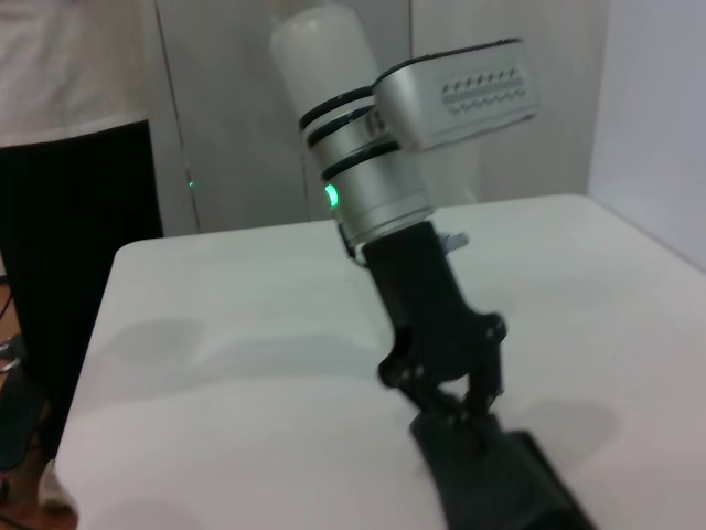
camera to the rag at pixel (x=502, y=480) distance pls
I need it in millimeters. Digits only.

349

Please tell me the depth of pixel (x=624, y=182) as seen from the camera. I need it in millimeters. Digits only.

777

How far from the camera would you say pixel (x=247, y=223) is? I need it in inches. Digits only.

83

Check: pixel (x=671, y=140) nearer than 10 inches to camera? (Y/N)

N.

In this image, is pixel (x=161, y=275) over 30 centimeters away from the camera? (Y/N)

Y.

